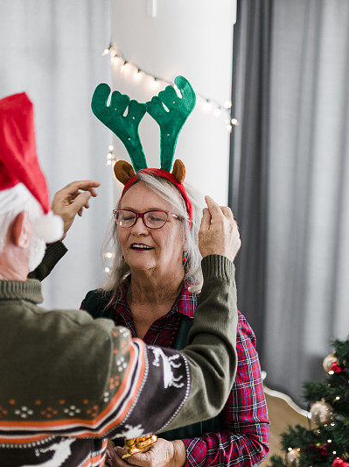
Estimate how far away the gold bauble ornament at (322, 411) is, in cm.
175.4
